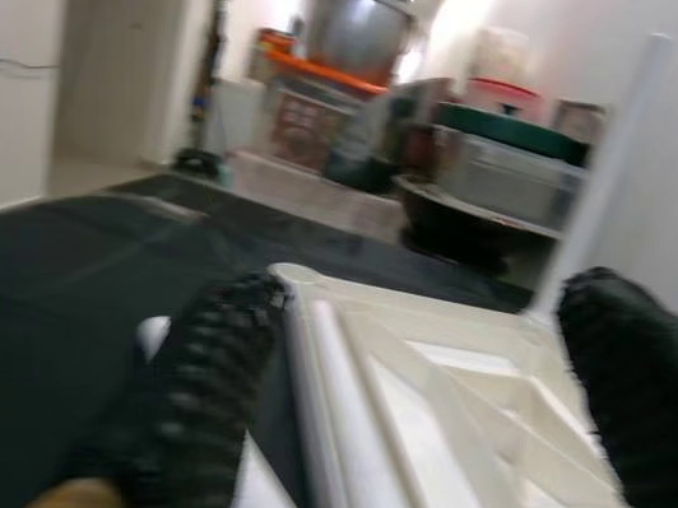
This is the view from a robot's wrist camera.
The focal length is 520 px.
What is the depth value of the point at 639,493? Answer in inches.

2.7 inches

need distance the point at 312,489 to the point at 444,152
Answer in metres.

0.854 metres

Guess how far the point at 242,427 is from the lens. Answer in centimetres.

8.0 centimetres

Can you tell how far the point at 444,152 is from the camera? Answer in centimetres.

105.5 centimetres

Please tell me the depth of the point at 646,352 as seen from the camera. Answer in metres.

0.072 metres

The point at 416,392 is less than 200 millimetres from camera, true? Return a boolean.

False

